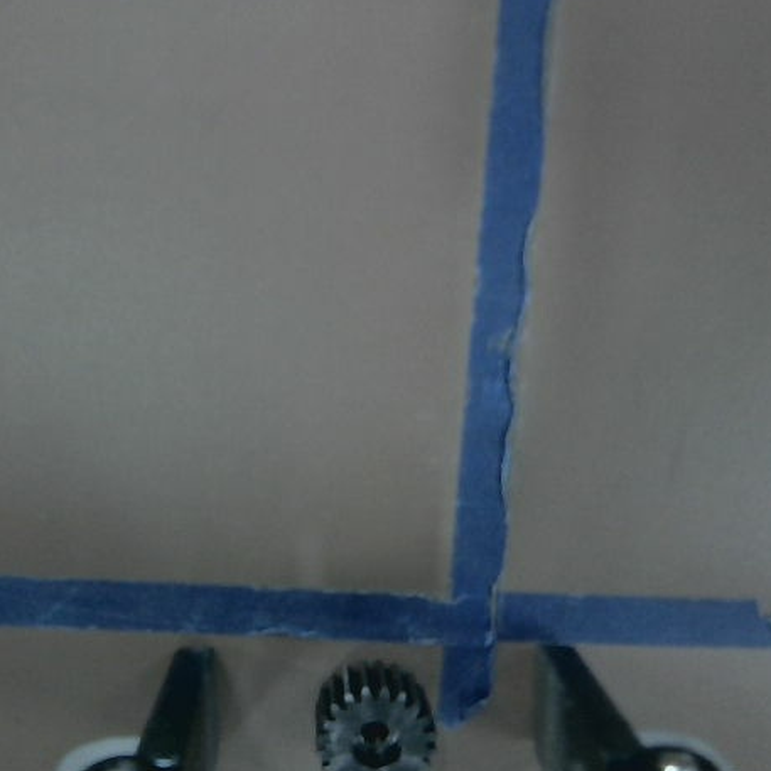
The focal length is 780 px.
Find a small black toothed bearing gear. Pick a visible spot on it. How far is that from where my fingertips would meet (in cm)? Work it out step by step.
Where the fingertips would meet: pixel (373, 683), depth ~ 16.0 cm
Small black toothed bearing gear: pixel (373, 716), depth ~ 14.5 cm
Forward = object depth - fingertip depth = 14.5 - 16.0 = -1.5 cm
Right of the fingertips ~ -0.1 cm
Down from the fingertips ~ 0.0 cm
Distance = sqrt(forward**2 + right**2 + down**2) = sqrt((-1.5)**2 + (-0.1)**2 + 0.0**2) = 1.5 cm
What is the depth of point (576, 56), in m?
0.132
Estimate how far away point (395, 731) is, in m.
0.145
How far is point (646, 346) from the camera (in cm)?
14.1
